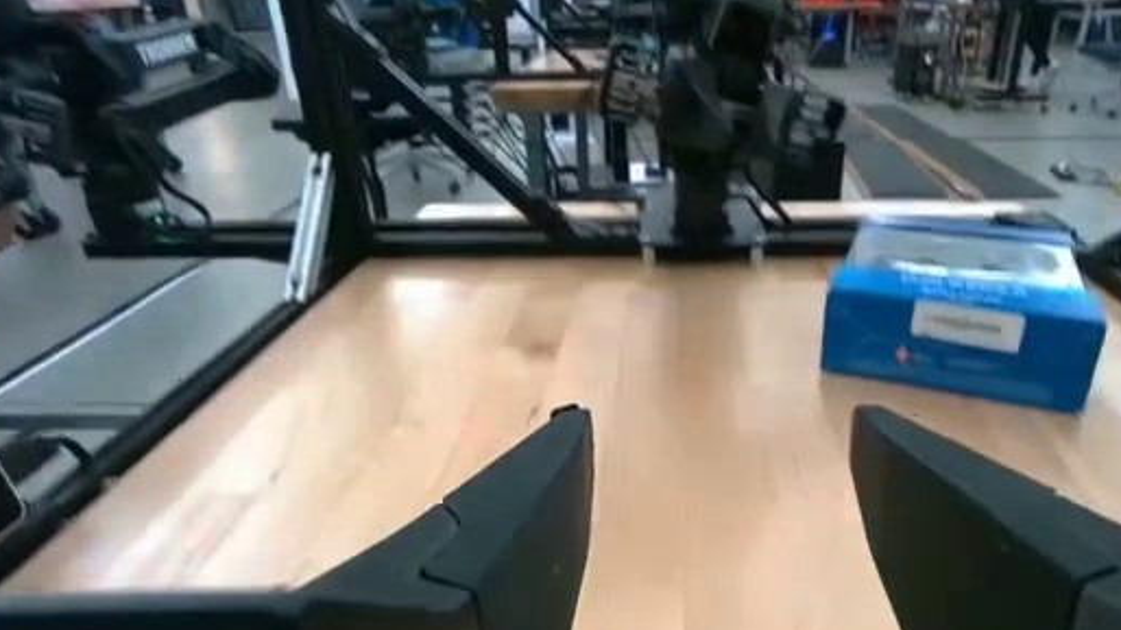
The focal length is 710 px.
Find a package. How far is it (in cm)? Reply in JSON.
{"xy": [965, 319], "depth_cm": 45.1}
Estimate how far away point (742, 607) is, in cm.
31.5
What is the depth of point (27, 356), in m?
2.088
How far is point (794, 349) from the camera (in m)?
0.524
